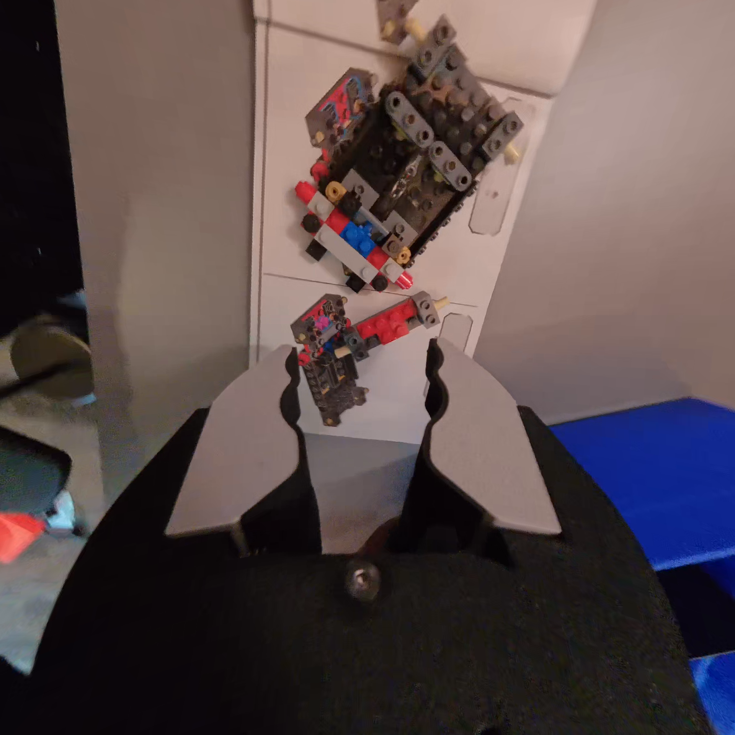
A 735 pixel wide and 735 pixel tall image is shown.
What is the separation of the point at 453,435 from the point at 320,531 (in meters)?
0.193

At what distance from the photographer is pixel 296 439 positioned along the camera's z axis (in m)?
0.080

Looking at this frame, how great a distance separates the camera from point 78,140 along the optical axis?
12.9 cm

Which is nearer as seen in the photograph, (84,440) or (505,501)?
(505,501)

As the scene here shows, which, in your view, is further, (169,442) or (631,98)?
(631,98)

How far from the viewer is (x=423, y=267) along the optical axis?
6.31 inches

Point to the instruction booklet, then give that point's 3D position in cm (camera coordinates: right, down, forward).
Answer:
[274, 159], at (-4.1, -9.2, 13.6)

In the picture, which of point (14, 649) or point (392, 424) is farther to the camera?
point (14, 649)

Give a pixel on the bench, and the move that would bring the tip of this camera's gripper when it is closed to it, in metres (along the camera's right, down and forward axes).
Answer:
(596,199), offset (0.117, -0.076, 0.012)

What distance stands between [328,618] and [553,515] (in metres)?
0.047

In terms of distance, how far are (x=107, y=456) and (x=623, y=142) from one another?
1.079ft

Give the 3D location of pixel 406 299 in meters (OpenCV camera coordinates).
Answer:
(0.021, -0.036, 0.164)

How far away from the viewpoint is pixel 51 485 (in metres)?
0.245

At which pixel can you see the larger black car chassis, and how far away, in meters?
(401, 179), 0.135 meters

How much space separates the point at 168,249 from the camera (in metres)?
0.149

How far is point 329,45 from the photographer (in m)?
0.122

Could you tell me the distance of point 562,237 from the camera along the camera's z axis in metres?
0.162

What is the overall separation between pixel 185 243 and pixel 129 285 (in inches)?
1.45

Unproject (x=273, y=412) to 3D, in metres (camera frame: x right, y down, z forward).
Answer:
(-0.027, 0.013, 0.088)

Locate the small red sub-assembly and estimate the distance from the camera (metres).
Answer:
(387, 324), 0.163 metres

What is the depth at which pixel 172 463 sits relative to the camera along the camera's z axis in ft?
0.241
